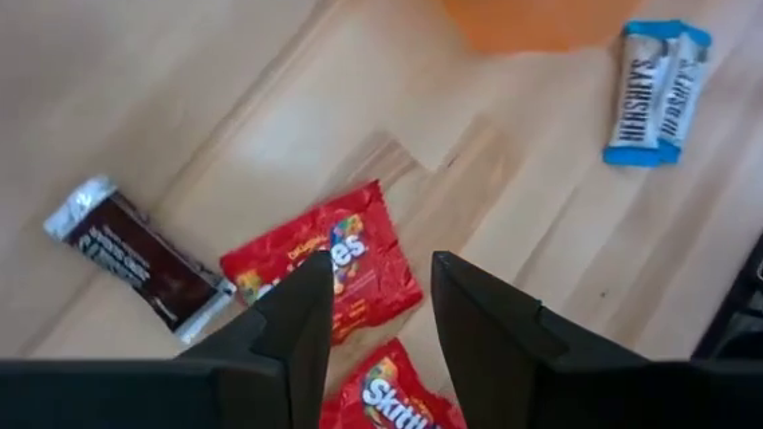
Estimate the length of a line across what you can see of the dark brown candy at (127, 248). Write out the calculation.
Actual size ≈ 7.7 cm
Opposite edges: (67, 197), (209, 319)
Size in pixels = √((209 - 67)² + (319 - 197)²) = 187 px
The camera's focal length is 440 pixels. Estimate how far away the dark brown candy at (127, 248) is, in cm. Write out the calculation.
Depth = focal length · actual size / size in pixels = 440 · 7.7 / 187 = 18.1 cm
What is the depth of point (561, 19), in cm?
17.2
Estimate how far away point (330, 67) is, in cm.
20.8
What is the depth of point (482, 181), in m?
0.246
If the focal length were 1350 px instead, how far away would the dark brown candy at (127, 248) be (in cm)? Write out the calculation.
Depth = focal length · actual size / size in pixels = 1350 · 7.7 / 187 = 55.6 cm
